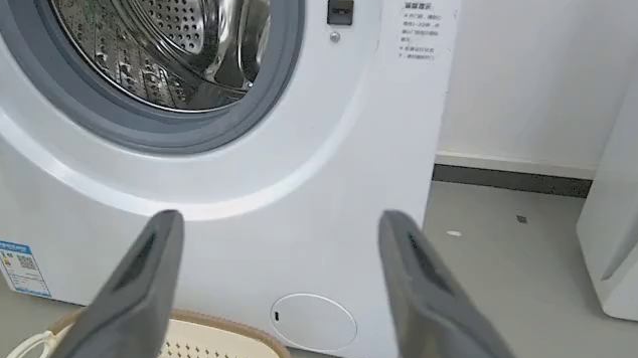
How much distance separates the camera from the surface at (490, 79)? Its depth is about 93.7 cm.
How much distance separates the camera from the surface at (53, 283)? Its depth is about 70.1 cm.
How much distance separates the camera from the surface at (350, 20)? Its depth is about 43.7 cm.
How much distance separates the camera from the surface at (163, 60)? Its depth is about 83.2 cm.
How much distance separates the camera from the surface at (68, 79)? Its depth is about 55.4 cm.
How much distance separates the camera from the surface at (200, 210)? Its depth is about 57.5 cm.
